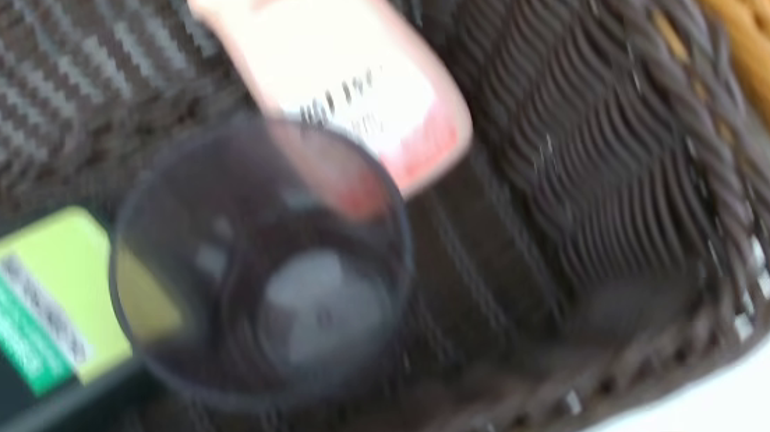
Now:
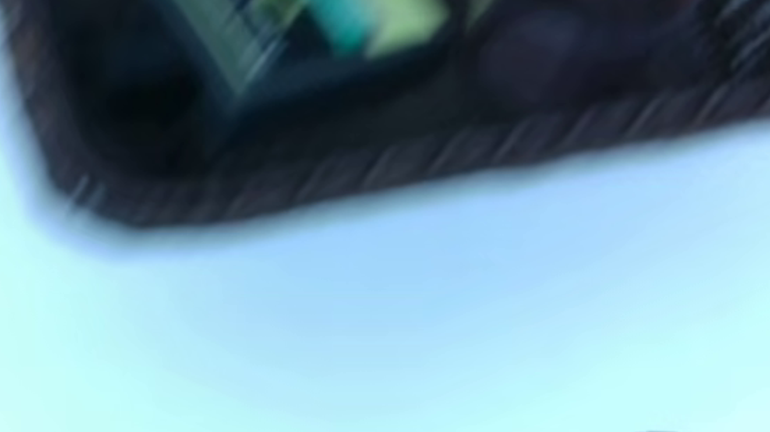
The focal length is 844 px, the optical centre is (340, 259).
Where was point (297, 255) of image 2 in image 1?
out of view
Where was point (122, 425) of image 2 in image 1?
out of view
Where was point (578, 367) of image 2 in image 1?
out of view
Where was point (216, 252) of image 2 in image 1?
out of view
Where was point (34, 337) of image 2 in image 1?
out of view
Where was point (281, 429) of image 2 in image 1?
out of view
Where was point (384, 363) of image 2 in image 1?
out of view
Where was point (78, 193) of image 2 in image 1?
out of view
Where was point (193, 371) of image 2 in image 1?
out of view
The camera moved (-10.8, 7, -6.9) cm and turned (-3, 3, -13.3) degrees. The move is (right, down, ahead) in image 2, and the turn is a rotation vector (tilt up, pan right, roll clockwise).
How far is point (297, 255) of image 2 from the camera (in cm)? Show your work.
Match in image 1: out of view, so can't triangulate
Depth by eye ≈ 33.0 cm
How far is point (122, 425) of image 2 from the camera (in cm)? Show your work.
Match in image 1: out of view, so can't triangulate
Depth by eye ≈ 32.3 cm
